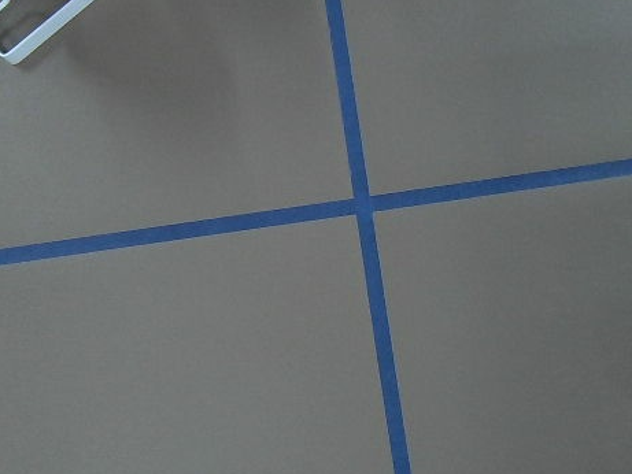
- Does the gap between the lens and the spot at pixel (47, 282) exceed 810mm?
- no
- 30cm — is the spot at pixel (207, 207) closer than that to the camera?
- no
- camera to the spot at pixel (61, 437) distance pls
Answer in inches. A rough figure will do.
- around 15in
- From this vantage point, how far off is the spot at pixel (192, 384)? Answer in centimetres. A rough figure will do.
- around 39cm
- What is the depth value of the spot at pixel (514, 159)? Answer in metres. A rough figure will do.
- around 0.40m
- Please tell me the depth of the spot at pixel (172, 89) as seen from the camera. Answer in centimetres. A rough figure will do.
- around 40cm
